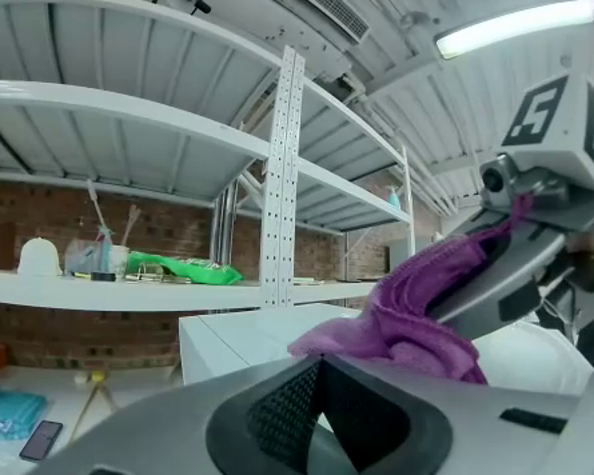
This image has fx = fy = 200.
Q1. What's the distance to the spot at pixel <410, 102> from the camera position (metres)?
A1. 1.803 metres, roughly.

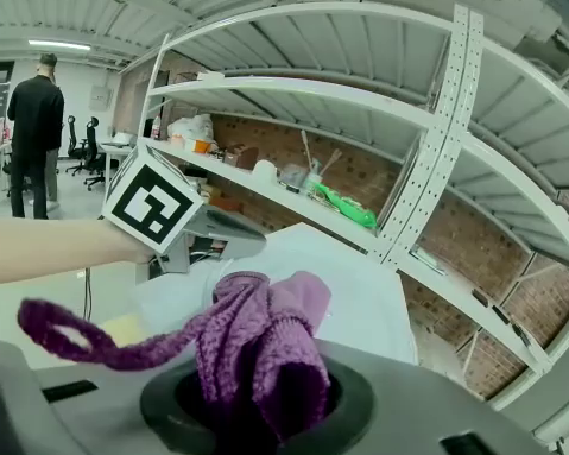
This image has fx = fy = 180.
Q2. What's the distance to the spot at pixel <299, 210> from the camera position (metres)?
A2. 0.651 metres, roughly.

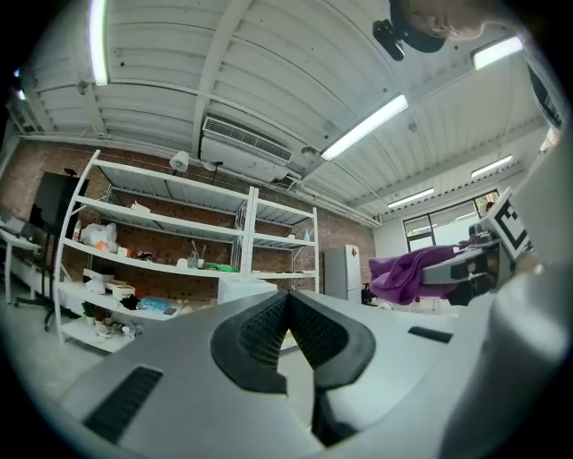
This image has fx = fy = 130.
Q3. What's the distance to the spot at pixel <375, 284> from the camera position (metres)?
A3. 0.191 metres, roughly.

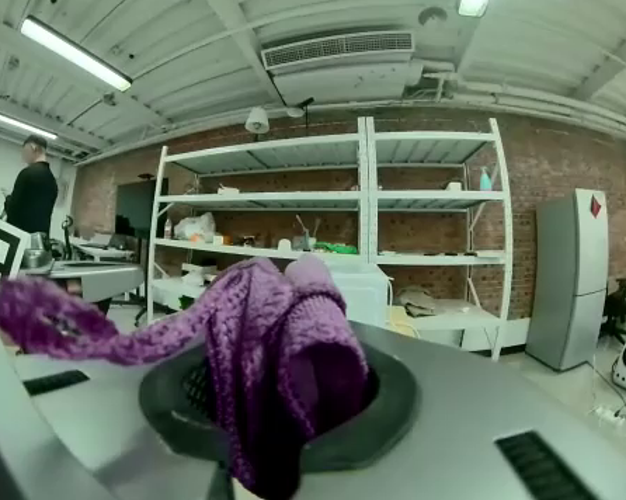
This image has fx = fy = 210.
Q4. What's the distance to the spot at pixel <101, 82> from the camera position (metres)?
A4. 1.289 metres, roughly.

